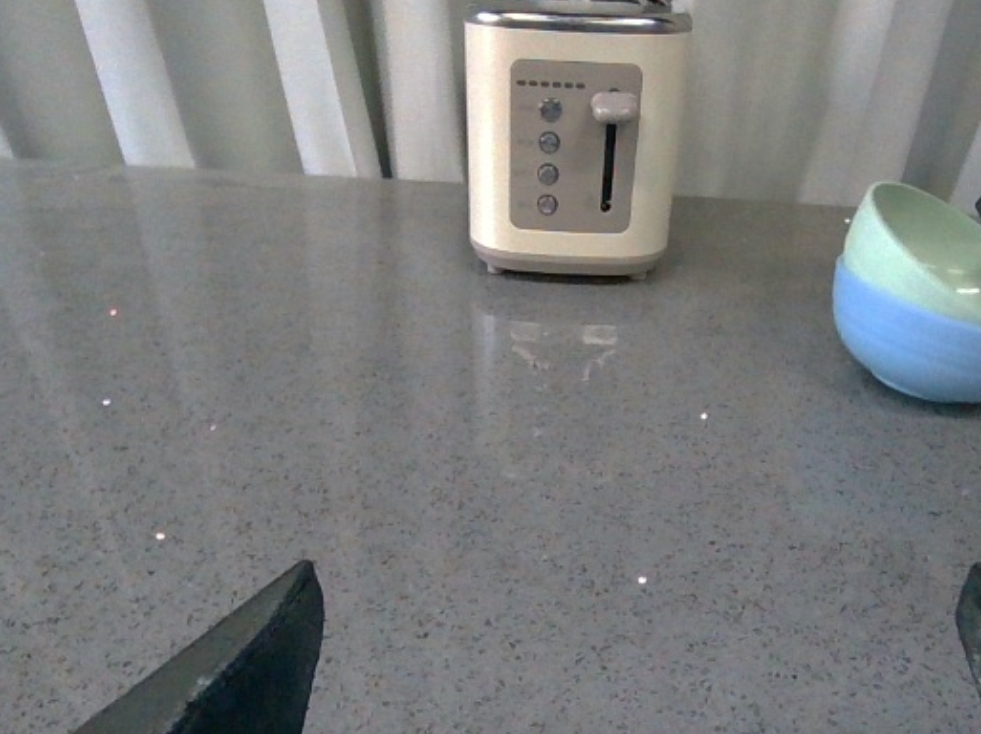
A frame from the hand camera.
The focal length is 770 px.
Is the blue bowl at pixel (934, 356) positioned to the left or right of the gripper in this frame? Pretty sure it's right.
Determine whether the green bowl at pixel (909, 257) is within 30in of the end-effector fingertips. yes
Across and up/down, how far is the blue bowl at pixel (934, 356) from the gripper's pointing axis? Go 178mm right and 88mm down.
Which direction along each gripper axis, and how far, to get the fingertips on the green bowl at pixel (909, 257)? You'd move 163mm right, 44mm down and 290mm forward.
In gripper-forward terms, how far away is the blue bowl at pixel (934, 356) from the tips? Around 269mm forward.
